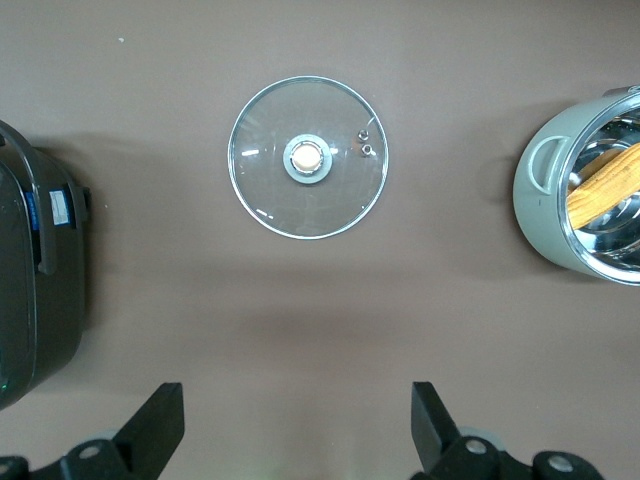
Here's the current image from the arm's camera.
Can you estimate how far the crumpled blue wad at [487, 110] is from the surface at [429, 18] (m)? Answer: No crumpled blue wad in view, so I can't say.
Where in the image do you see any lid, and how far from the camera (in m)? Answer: [308, 158], 0.539m
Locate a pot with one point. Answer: [544, 215]
